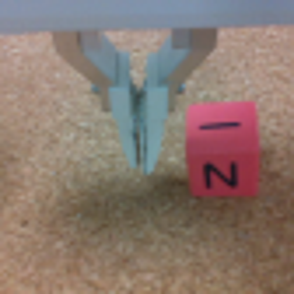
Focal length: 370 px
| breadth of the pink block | 3.2 cm |
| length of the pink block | 4.7 cm |
